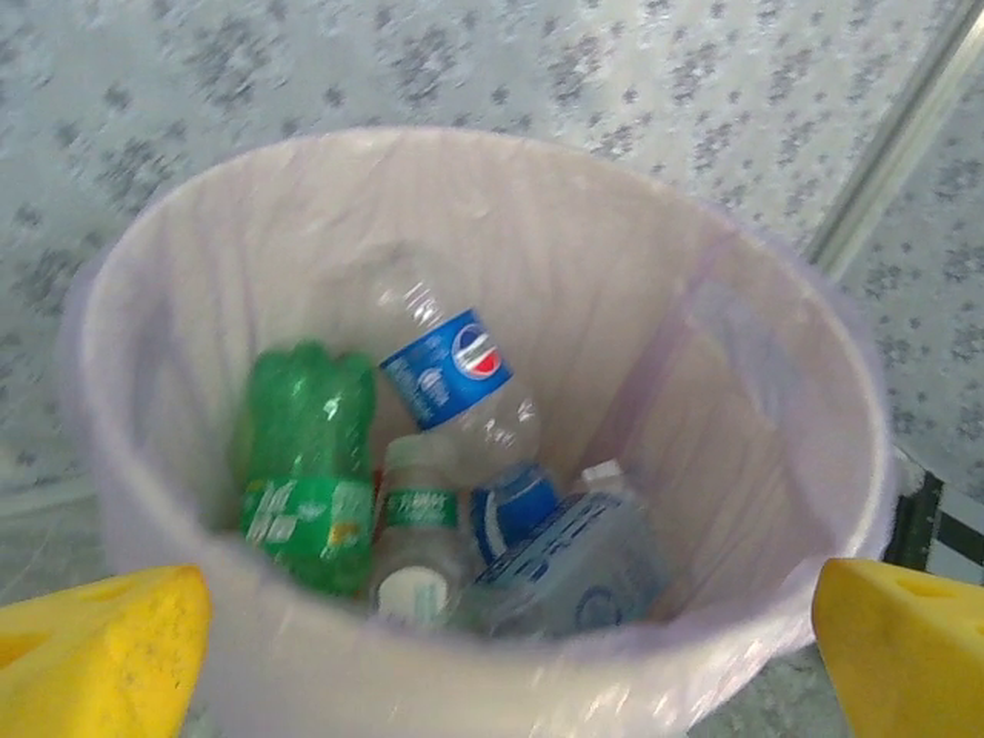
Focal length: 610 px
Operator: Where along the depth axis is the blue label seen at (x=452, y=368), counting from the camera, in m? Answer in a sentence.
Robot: The estimated depth of the blue label seen at (x=452, y=368) from the camera is 0.30 m.
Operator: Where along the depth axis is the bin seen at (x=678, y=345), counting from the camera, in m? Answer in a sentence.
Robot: The estimated depth of the bin seen at (x=678, y=345) from the camera is 0.31 m.
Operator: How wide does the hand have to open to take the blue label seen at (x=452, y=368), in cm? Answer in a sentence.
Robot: Width-wise, the blue label seen at (x=452, y=368) comes in at 5 cm.
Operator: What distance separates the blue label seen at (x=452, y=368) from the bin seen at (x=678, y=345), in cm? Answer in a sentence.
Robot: The bin seen at (x=678, y=345) lies at a distance from the blue label seen at (x=452, y=368) of about 12 cm.
